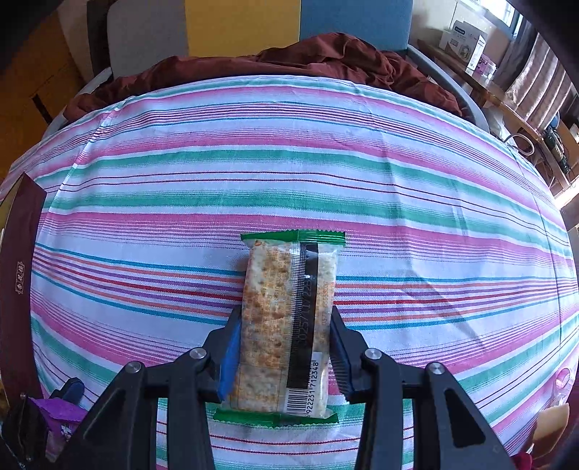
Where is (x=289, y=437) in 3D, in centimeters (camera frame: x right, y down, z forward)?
(0.3, 10.5, 9.3)

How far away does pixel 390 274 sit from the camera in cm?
13.3

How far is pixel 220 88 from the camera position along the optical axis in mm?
207

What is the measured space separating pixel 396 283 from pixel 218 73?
0.330m

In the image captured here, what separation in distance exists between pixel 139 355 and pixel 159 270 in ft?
0.189

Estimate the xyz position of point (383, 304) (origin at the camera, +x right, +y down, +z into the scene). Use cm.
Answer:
(6.1, 3.3, 12.5)

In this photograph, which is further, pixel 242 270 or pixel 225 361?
pixel 242 270

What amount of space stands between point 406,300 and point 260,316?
0.094 metres

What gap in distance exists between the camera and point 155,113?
188 millimetres

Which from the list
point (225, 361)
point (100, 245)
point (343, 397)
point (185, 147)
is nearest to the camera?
point (225, 361)

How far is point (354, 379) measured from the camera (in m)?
0.067

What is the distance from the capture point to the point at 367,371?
7.0cm

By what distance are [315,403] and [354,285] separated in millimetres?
73

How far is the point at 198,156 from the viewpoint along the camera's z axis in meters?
0.164

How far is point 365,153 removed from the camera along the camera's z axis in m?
0.170

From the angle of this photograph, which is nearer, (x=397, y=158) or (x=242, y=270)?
(x=242, y=270)

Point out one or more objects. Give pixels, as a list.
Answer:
- clear cracker packet (285, 325)

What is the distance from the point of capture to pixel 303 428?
0.096m
